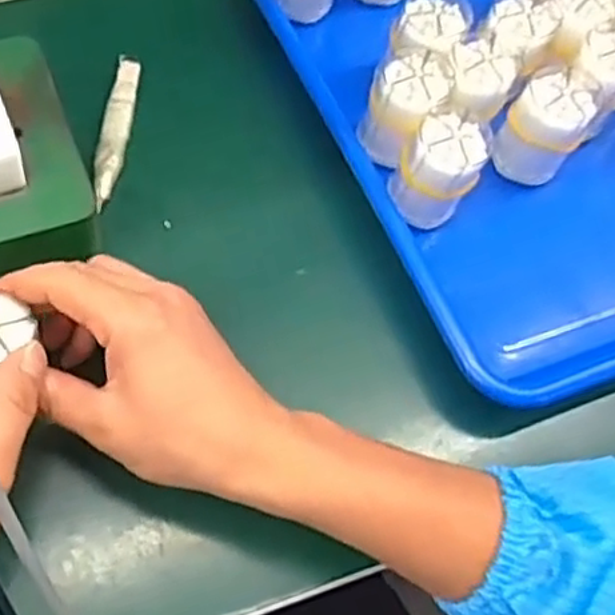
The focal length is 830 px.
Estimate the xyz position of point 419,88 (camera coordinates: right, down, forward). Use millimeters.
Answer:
(57, -116, 450)

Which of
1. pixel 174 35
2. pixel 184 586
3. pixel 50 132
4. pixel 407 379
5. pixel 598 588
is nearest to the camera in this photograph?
pixel 598 588

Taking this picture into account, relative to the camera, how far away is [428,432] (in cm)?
43.4

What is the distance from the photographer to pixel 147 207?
0.461 meters

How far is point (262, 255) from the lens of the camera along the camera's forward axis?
463mm

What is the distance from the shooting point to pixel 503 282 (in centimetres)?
49.3

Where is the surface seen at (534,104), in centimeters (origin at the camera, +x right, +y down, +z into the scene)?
(11.8, -10.9, 46.3)

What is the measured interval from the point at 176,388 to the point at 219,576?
0.099 meters

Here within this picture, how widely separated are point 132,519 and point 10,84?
23.7cm

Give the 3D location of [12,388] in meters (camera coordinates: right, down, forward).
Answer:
(-0.123, 0.034, 0.336)

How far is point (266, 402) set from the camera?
370 mm

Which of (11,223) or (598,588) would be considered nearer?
(598,588)

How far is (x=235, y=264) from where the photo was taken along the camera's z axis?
18.09 inches

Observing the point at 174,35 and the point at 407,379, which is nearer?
the point at 407,379

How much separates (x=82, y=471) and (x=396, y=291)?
0.197 metres

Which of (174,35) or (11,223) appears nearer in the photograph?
(11,223)

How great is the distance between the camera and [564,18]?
492mm

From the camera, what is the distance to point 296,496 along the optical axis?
1.152ft

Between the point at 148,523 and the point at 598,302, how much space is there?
0.902 ft

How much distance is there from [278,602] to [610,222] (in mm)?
310

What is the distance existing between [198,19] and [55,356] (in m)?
0.249

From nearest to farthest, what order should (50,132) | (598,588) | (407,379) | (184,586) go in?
(598,588), (184,586), (50,132), (407,379)

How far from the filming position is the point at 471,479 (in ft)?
1.216
